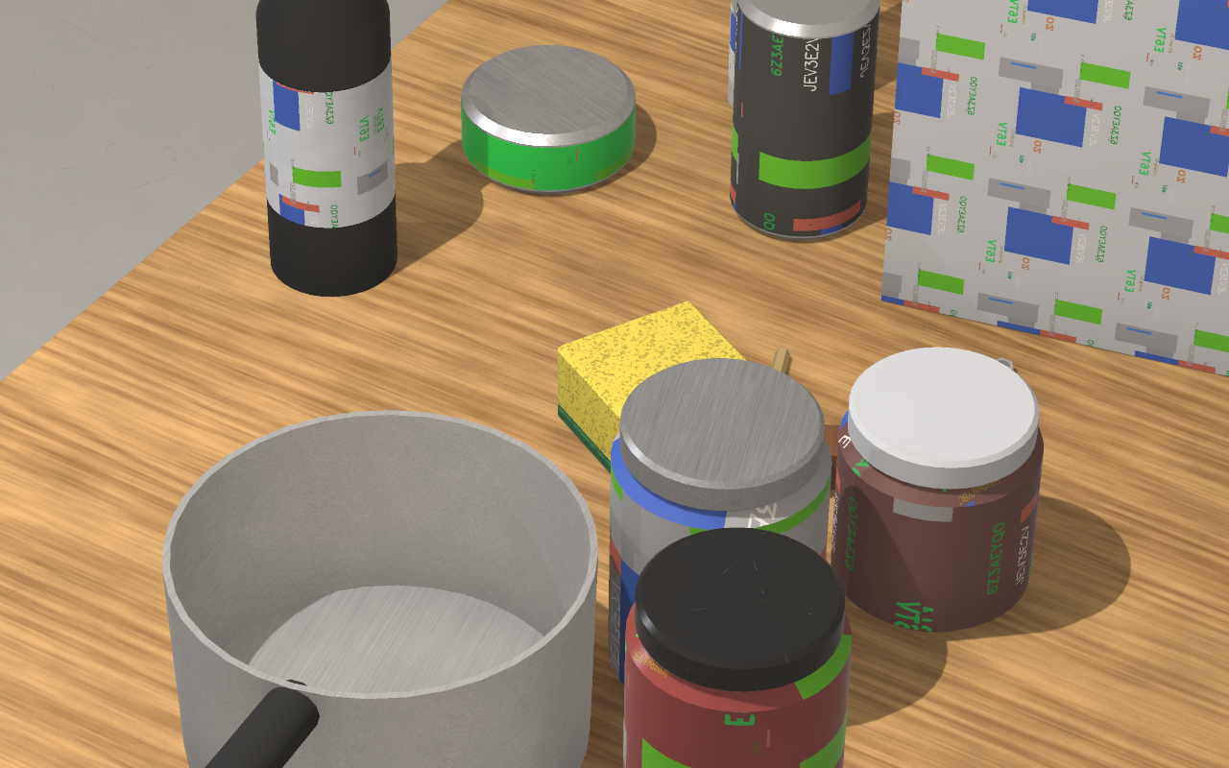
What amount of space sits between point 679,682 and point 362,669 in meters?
0.23

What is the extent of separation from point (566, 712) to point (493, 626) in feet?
0.36

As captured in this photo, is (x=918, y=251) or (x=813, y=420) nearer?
(x=813, y=420)

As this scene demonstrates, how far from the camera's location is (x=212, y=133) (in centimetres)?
305.9

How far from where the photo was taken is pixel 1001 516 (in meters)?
1.51

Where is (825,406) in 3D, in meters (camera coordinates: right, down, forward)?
(0.095, 0.010, 1.668)

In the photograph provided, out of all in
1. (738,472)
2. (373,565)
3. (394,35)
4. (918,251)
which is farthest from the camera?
(394,35)

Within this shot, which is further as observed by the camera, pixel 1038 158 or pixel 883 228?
pixel 883 228

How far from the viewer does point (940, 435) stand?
150.6 centimetres

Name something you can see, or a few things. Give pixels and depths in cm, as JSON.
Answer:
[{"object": "can", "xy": [548, 119], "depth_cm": 178.0}, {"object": "pot", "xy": [383, 600], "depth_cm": 155.8}]

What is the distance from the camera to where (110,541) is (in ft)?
5.22

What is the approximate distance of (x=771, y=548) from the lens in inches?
53.84

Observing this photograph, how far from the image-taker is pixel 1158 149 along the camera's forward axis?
5.334 feet

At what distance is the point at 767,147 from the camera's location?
5.686ft

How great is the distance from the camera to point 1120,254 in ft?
5.47

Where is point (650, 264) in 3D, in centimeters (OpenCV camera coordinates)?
(1.7, -5.6, 174.9)

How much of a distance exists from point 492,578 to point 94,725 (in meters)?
0.17

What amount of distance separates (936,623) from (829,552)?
7.0cm
